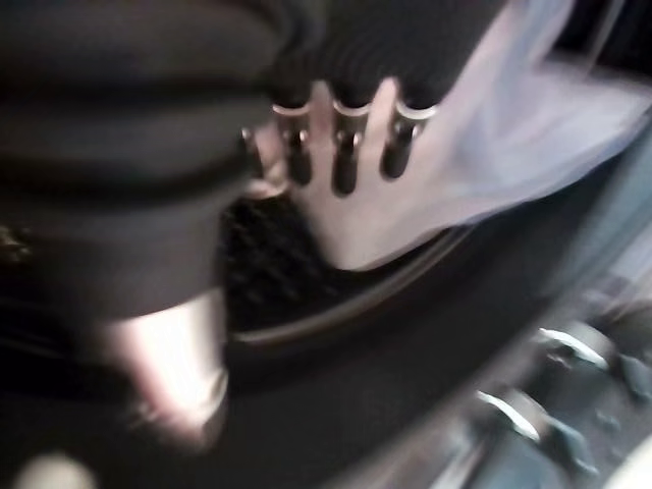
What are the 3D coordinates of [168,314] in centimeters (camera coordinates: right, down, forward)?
(-3.5, 1.3, 8.0)

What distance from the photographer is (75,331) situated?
0.146 metres

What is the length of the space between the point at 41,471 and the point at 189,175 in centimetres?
17.7

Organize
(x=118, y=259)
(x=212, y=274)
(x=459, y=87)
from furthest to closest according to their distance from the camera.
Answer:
1. (x=459, y=87)
2. (x=212, y=274)
3. (x=118, y=259)

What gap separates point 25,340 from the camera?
155 mm

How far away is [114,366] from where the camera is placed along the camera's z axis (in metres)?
0.092

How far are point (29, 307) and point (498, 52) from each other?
0.855 feet

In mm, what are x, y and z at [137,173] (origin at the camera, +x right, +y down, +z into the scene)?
(-30, -15, 56)

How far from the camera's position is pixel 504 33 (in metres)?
0.162

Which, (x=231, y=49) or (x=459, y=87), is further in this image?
(x=459, y=87)

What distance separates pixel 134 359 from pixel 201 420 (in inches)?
1.37

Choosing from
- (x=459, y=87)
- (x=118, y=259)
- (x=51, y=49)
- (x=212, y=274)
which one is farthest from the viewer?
(x=459, y=87)

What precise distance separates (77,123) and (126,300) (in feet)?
0.128

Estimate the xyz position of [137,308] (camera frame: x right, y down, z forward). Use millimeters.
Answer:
(-40, 11, 75)

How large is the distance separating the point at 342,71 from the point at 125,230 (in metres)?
0.054

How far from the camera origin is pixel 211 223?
0.071m

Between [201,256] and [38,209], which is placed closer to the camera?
[38,209]

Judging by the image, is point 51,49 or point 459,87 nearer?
point 51,49

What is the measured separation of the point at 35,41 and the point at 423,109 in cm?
8.6

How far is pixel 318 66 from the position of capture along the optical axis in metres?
0.067

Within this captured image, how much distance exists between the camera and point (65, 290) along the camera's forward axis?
6.8 cm

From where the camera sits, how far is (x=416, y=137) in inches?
4.96

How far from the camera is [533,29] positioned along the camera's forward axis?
0.550ft
